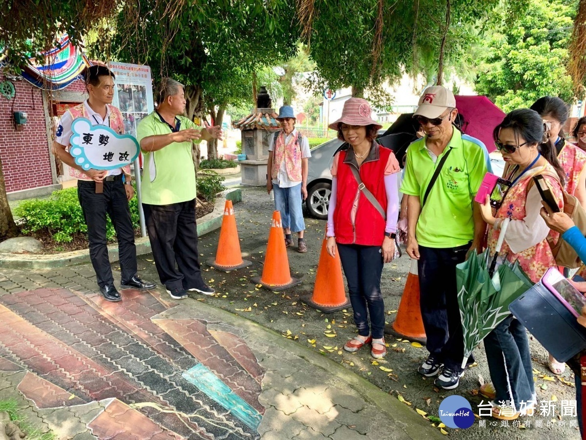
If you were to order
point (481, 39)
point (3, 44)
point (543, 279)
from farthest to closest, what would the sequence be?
point (481, 39) > point (3, 44) > point (543, 279)

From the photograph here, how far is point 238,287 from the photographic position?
482 centimetres

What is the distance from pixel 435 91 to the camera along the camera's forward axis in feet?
8.83

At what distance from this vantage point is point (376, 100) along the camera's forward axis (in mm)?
9734

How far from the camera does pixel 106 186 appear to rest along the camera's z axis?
4020 mm

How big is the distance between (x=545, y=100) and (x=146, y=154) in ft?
10.9

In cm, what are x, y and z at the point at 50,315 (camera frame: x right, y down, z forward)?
(-224, 88, 392)

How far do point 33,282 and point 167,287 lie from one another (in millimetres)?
1603

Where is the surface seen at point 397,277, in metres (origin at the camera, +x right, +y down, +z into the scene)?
(1.29, 0.71, 5.25)

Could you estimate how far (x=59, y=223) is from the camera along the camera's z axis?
5836 millimetres

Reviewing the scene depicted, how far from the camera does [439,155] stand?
2752mm

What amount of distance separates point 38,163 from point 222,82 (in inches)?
236

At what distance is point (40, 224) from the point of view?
579 centimetres

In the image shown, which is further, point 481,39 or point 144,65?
point 481,39

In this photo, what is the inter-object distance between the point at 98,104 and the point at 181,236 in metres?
1.48

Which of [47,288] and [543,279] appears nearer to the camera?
[543,279]

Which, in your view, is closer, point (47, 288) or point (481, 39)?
point (47, 288)

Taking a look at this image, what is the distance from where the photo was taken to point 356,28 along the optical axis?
5941mm

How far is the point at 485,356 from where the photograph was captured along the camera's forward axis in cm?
345

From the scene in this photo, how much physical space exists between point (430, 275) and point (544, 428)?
1128 mm

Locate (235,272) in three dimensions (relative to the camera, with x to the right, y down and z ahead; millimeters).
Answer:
(-722, 658, 5297)

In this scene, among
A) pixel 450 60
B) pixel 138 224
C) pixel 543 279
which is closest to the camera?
pixel 543 279

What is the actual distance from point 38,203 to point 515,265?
623 centimetres
